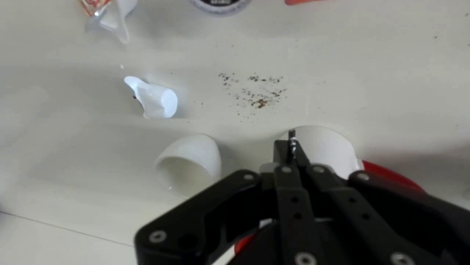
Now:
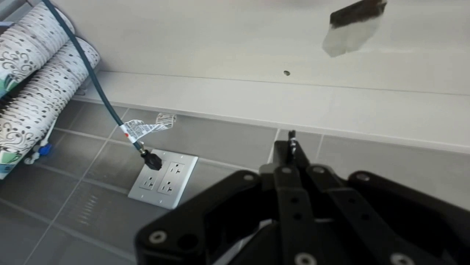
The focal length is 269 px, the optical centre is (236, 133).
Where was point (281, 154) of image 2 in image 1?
on the gripper
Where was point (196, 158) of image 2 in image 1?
out of view
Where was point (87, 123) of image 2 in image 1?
out of view
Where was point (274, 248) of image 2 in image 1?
on the gripper
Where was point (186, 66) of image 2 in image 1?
[93, 228]
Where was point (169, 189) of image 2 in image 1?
out of view
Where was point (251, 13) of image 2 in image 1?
[162, 205]
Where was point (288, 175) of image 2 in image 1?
on the gripper
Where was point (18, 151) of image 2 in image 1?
out of view
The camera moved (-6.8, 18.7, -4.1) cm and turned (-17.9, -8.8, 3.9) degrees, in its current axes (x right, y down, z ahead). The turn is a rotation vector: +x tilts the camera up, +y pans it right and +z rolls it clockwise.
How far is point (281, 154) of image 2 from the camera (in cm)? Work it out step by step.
In image 1: it moves with the camera, so can't triangulate
Depth ≈ 14.8 cm
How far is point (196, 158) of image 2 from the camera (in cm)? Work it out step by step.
In image 1: out of view, so can't triangulate
Depth ≈ 55.8 cm
